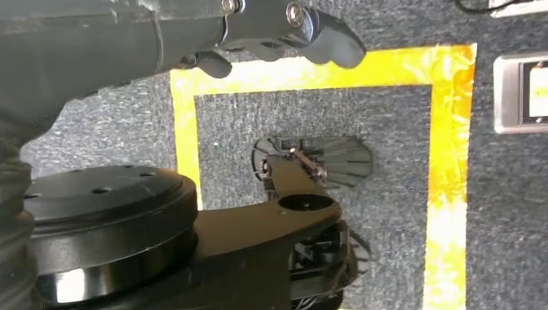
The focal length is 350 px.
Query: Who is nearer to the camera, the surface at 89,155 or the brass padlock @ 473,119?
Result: I can't see the brass padlock here.
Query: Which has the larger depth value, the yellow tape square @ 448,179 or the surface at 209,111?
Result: the surface at 209,111
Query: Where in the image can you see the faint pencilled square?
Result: I can't find the faint pencilled square in this picture.
